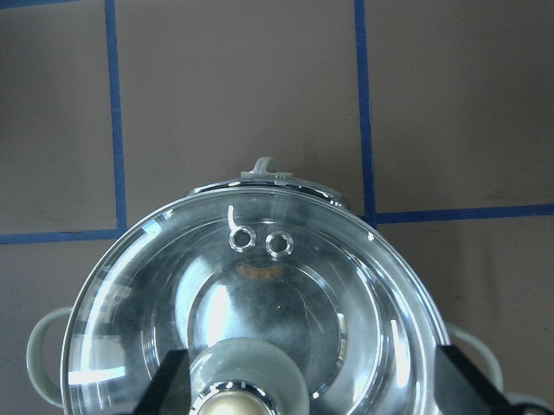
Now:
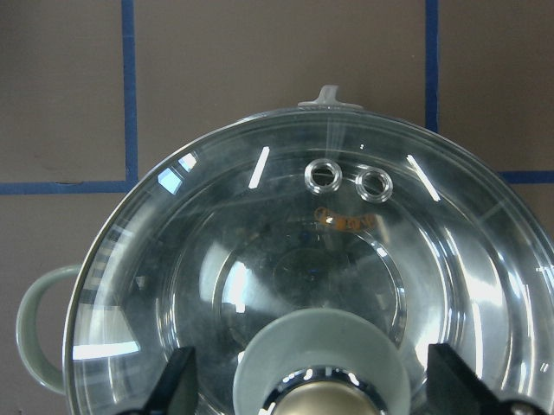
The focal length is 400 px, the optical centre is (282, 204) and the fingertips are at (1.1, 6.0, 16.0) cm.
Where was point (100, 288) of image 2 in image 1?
[89, 320]
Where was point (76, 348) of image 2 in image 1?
[70, 374]
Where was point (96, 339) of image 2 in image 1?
[87, 366]
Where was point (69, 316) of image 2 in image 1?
[65, 347]
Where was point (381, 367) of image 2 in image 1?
[284, 383]
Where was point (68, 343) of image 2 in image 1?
[64, 368]
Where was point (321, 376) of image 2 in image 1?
[238, 387]
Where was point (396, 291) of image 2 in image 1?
[337, 316]
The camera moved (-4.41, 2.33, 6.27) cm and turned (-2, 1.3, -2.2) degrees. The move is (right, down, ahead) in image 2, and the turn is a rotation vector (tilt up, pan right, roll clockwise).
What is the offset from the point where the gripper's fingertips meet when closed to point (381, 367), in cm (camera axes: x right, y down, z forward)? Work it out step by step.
In image 1: (284, 383)
Lens distortion: small
Without the rotation = (284, 383) rotated by (2, -1.3, 2.2) degrees = (268, 366)
Disparity in x = 268 − 381 = -113 px
Pixels from centre = 268 − 282 = -14 px
Depth = (focal length × move right − pixels from centre × move ahead) / disparity = (400 × (-4.41) − (-14) × 6.27) / (-113) = (-1764 − (-87.78)) / (-113) = -1676.22 / (-113) = 14.8 cm
Right of the camera = (x − centre x) × depth / focal length = (381 − 282) × 14.8 / 400 = 3.7 cm
Down from the camera = (y − centre y) × depth / focal length = (367 − 204) × 14.8 / 400 = 6.0 cm
From the fingertips = (right, down, depth) − fingertips = (3.7, 6.0, 14.8) − (1.1, 6.0, 16.0) = (2.6, 0.0, -1.2) cm
Would closing now pinch that exact spot? maybe
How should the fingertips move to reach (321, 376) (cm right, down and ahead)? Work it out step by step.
In image 1: (238, 387)
Lens distortion: small
Without the rotation = (238, 387) rotated by (2, -1.3, 2.2) degrees = (223, 369)
Disparity in x = 223 − 321 = -98 px
Pixels from centre = 223 − 282 = -59 px
Depth = (focal length × move right − pixels from centre × move ahead) / disparity = (400 × (-4.41) − (-59) × 6.27) / (-98) = (-1764 − (-369.93)) / (-98) = -1394.07 / (-98) = 14.2 cm
Right of the camera = (x − centre x) × depth / focal length = (321 − 282) × 14.2 / 400 = 1.4 cm
Down from the camera = (y − centre y) × depth / focal length = (376 − 204) × 14.2 / 400 = 6.1 cm
From the fingertips = (right, down, depth) − fingertips = (1.4, 6.1, 14.2) − (1.1, 6.0, 16.0) = (0.3, 0.1, -1.8) cm
Would closing now pinch that exact spot? yes
